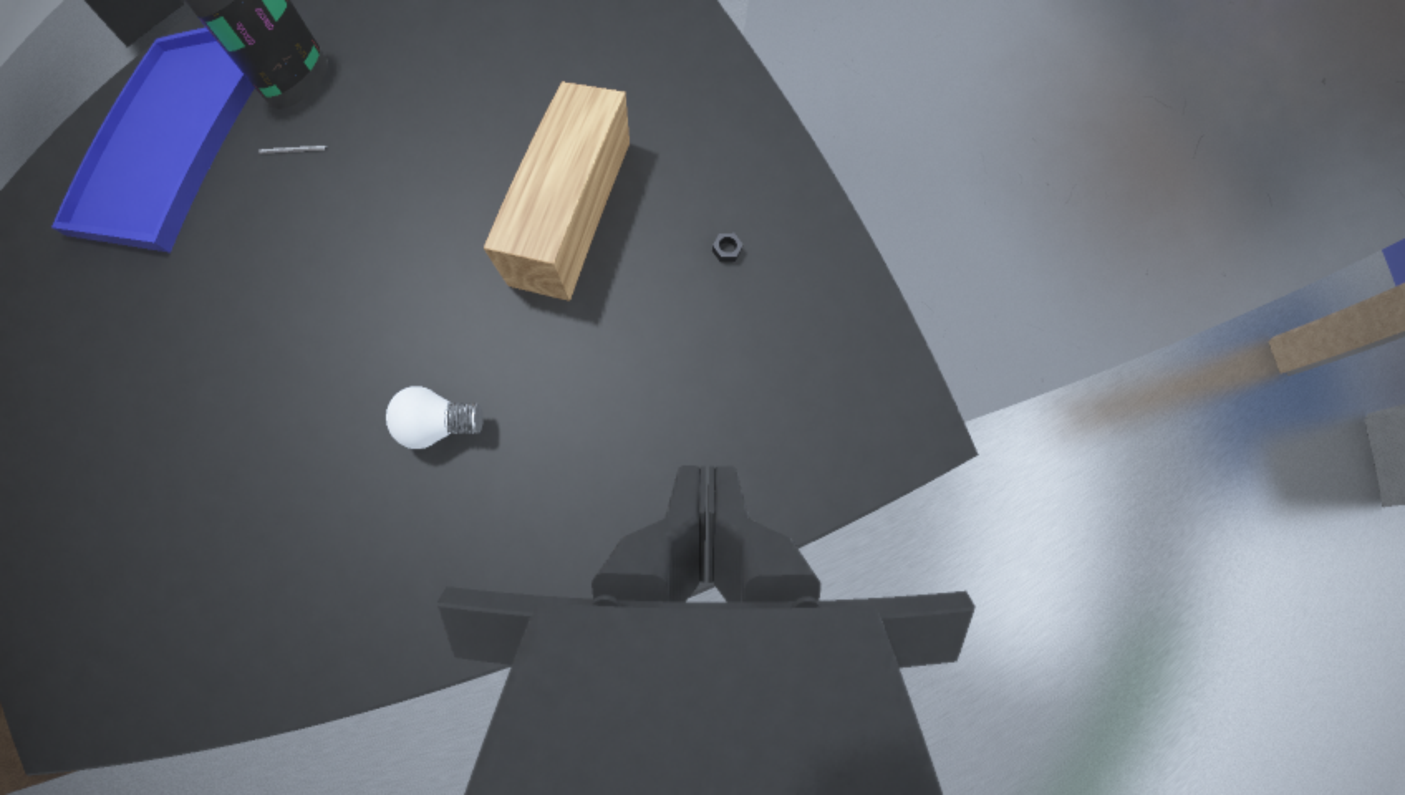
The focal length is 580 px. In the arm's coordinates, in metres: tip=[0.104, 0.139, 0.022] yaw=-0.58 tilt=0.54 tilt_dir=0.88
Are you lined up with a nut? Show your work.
Nut: at (731, 240)
Going straight down, the gripper lands at: (691, 505)
Offset right in the picture ≈ 0.018 m
Offset up in the picture ≈ 0.128 m
Picture right, in the arm's axes = (cos(yaw), sin(yaw)) = (cos(-0.58), sin(-0.58)) = (0.836, -0.548)
Picture up, in the arm's axes = (-sin(yaw), cos(yaw)) = (0.548, 0.836)
Move = offset right × picture right + offset up × picture up = 0.018 × (0.836, -0.548) + 0.128 × (0.548, 0.836) = (0.085, 0.097) m
Target = tip + move = (0.104, 0.139) + (0.085, 0.097) = (0.189, 0.236) m
Distance to move = √(0.085² + 0.097²) = 0.129 m
Lined up (within 0.02 m)? 0.129 ≥ 0.02, so no
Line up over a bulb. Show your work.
Bulb: at (429, 418)
Going straight down, the gripper lands at: (691, 505)
Offset right in the picture ≈ -0.115 m
Offset up in the picture ≈ 0.033 m
Picture right, in the arm's axes = (cos(yaw), sin(yaw)) = (cos(-0.58), sin(-0.58)) = (0.836, -0.548)
Picture up, in the arm's axes = (-sin(yaw), cos(yaw)) = (0.548, 0.836)
Move = offset right × picture right + offset up × picture up = -0.115 × (0.836, -0.548) + 0.033 × (0.548, 0.836) = (-0.078, 0.091) m
Target = tip + move = (0.104, 0.139) + (-0.078, 0.091) = (0.026, 0.230) m
Distance to move = √((-0.078)² + 0.091²) = 0.120 m
Lined up before moving (within 0.02 m)? 0.120 ≥ 0.02, so no
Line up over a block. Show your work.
Block: at (560, 191)
Going straight down, the gripper lands at: (691, 505)
Offset right in the picture ≈ -0.060 m
Offset up in the picture ≈ 0.130 m
Picture right, in the arm's axes = (cos(yaw), sin(yaw)) = (cos(-0.58), sin(-0.58)) = (0.836, -0.548)
Picture up, in the arm's axes = (-sin(yaw), cos(yaw)) = (0.548, 0.836)
Move = offset right × picture right + offset up × picture up = -0.060 × (0.836, -0.548) + 0.130 × (0.548, 0.836) = (0.021, 0.142) m
Target = tip + move = (0.104, 0.139) + (0.021, 0.142) = (0.125, 0.281) m
Distance to move = √(0.021² + 0.142²) = 0.144 m
Lined up before moving (within 0.02 m)? 0.144 ≥ 0.02, so no
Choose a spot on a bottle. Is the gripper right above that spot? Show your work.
Bottle: at (267, 45)
Going straight down, the gripper lands at: (691, 505)
Offset right in the picture ≈ -0.268 m
Offset up in the picture ≈ 0.251 m
Picture right, in the arm's axes = (cos(yaw), sin(yaw)) = (cos(-0.58), sin(-0.58)) = (0.836, -0.548)
Picture up, in the arm's axes = (-sin(yaw), cos(yaw)) = (0.548, 0.836)
Move = offset right × picture right + offset up × picture up = -0.268 × (0.836, -0.548) + 0.251 × (0.548, 0.836) = (-0.086, 0.357) m
Target = tip + move = (0.104, 0.139) + (-0.086, 0.357) = (0.018, 0.496) m
Distance to move = √((-0.086)² + 0.357²) = 0.367 m
Lined up (within 0.02 m)? 0.367 ≥ 0.02, so no
